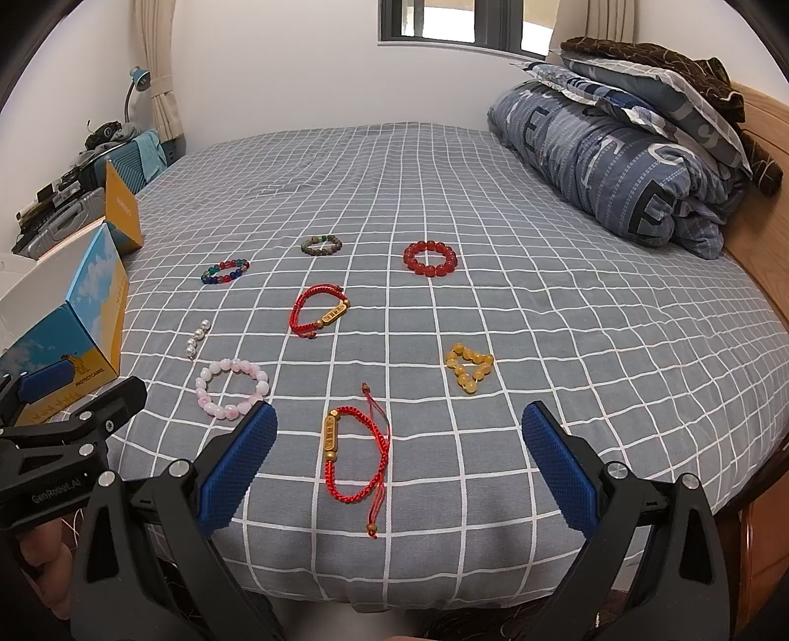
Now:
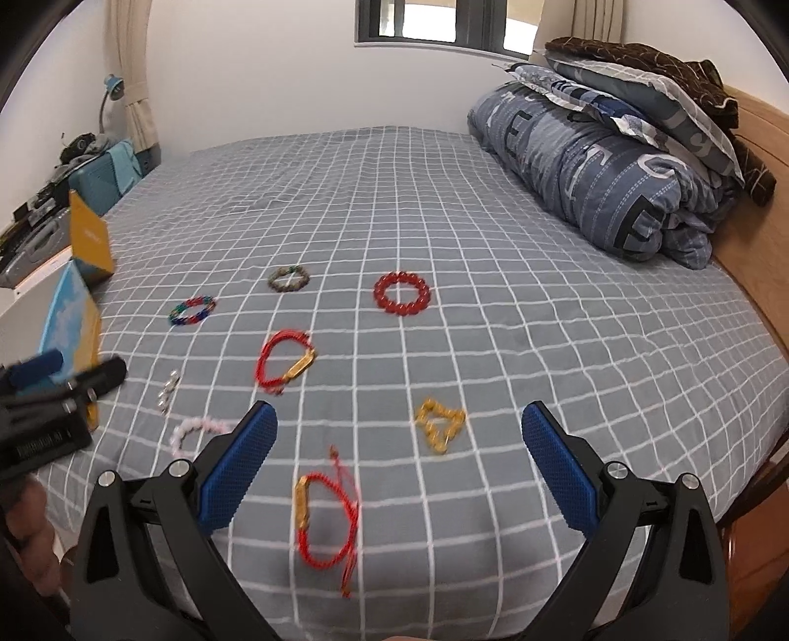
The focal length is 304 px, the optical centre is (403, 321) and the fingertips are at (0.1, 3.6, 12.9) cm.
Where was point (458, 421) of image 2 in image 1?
[486, 365]
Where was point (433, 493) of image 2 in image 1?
[464, 430]
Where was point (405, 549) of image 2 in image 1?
[436, 485]
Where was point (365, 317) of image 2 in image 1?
[396, 277]
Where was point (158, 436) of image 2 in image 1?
[183, 379]
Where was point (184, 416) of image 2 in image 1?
[212, 361]
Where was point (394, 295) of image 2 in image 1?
[423, 259]
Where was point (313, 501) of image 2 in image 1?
[343, 434]
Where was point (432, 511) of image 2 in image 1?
[464, 446]
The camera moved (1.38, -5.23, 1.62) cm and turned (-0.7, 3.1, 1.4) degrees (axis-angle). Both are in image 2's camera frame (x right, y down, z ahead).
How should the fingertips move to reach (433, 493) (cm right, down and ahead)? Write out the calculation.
Same point in image 1: (464, 430)
Lens distortion: too large to triangulate
Estimated depth ~ 20.1 cm
Right of the camera ~ 2.3 cm
Down from the camera ~ 13.0 cm
From the fingertips = (right, down, depth) - fingertips = (2.3, 13.0, 20.1) - (0.1, 3.6, 12.9) = (2.2, 9.4, 7.2) cm
Would the fingertips close on that exact spot? no
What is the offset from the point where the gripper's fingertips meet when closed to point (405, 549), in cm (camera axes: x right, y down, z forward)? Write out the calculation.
Same point in image 1: (436, 485)
Lens distortion: too large to triangulate
Estimated depth ~ 16.6 cm
Right of the camera ~ 0.1 cm
Down from the camera ~ 15.7 cm
From the fingertips = (right, down, depth) - fingertips = (0.1, 15.7, 16.6) - (0.1, 3.6, 12.9) = (0.0, 12.1, 3.7) cm
Would the fingertips close on that exact spot? no
